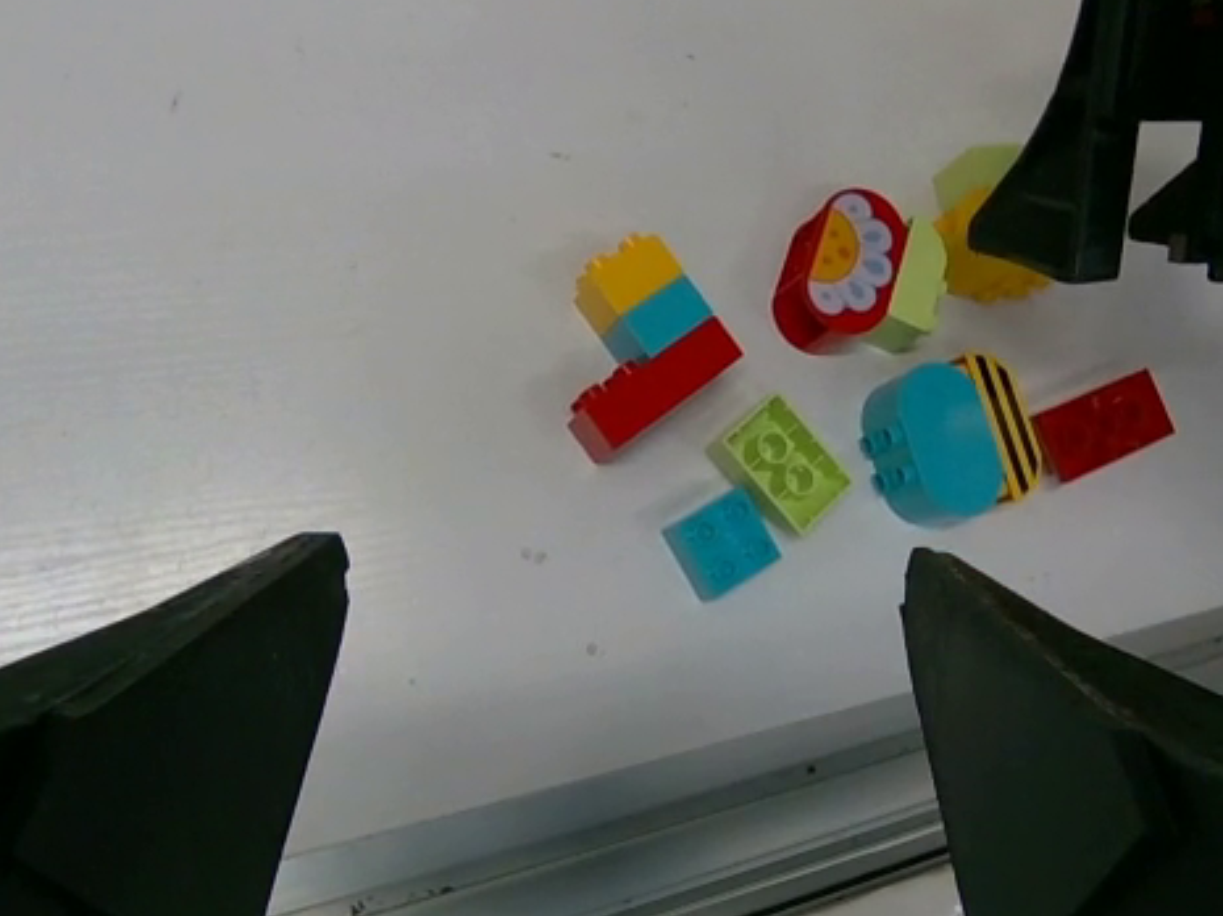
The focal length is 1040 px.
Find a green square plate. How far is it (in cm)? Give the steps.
Position in the image: (785, 461)
Edges: (739, 419), (822, 514)
Size in pixels = sqrt((822 - 739)^2 + (514 - 419)^2) = 126 px
Actual size: about 4.9 cm
Depth = focal length * actual size / size in pixels = 1040 * 4.9 / 126 = 40.4 cm
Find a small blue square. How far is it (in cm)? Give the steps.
Position in the image: (719, 546)
Edges: (682, 567), (765, 520)
Size in pixels = sqrt((765 - 682)^2 + (567 - 520)^2) = 95 px
Actual size: about 3.6 cm
Depth = focal length * actual size / size in pixels = 1040 * 3.6 / 95 = 39.4 cm
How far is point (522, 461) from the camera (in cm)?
38.7
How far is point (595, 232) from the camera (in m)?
0.412
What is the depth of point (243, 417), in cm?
36.2
